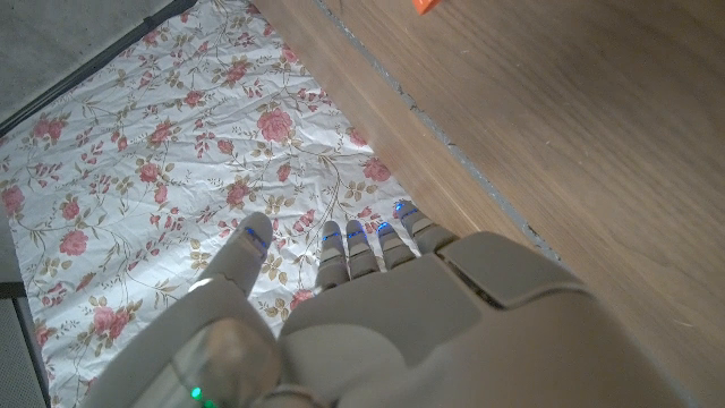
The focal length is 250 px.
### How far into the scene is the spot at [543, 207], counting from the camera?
21.4 cm

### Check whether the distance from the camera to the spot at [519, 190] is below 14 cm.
no

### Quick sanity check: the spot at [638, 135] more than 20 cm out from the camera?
no

